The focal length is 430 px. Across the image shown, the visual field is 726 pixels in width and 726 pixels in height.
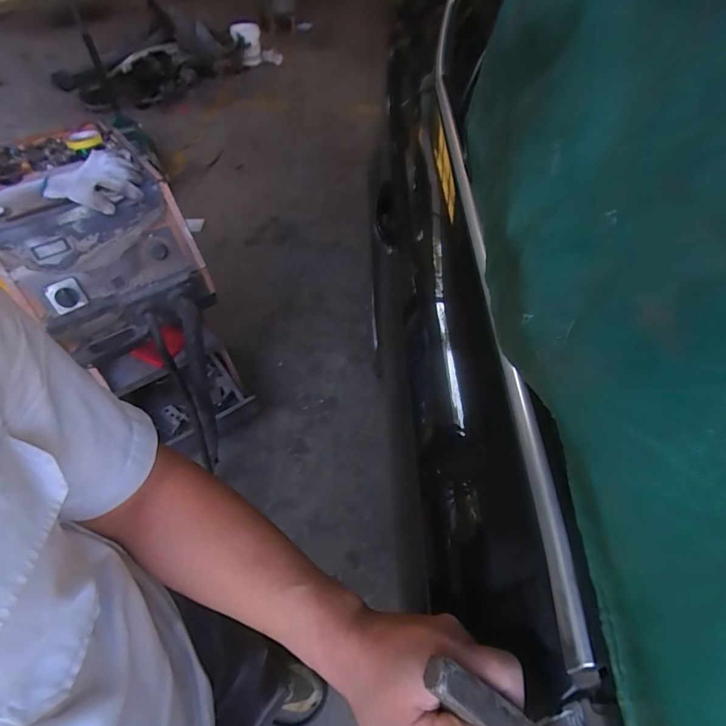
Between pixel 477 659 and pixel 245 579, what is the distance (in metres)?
0.169

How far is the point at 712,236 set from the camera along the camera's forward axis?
0.257 meters

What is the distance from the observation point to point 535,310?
33.0 cm

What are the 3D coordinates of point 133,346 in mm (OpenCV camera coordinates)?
(-541, -38, 1006)

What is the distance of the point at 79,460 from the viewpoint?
28.0cm

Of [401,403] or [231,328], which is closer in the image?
[401,403]

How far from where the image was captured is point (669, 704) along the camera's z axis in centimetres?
19.5

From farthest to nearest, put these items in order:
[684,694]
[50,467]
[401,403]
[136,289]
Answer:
[401,403], [136,289], [50,467], [684,694]

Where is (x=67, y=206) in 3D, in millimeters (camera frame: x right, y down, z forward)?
(-593, -315, 858)

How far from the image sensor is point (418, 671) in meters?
0.271

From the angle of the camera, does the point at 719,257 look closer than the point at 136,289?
Yes

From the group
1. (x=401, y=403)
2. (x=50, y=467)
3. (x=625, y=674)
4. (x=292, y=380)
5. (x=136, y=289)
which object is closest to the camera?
(x=50, y=467)

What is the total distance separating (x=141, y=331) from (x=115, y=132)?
0.510 metres

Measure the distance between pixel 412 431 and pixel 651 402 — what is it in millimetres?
1282

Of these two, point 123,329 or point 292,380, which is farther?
point 292,380

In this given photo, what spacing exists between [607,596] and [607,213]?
274mm

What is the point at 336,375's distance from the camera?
1.653 meters

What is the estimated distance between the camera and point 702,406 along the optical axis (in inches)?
8.76

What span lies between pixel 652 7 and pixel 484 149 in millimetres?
306

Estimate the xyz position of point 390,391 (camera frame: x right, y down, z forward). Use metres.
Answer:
(0.098, 0.104, 1.542)

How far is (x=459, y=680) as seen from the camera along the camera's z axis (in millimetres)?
247

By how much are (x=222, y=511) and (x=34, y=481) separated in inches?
5.67

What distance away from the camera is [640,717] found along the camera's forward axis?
262 millimetres
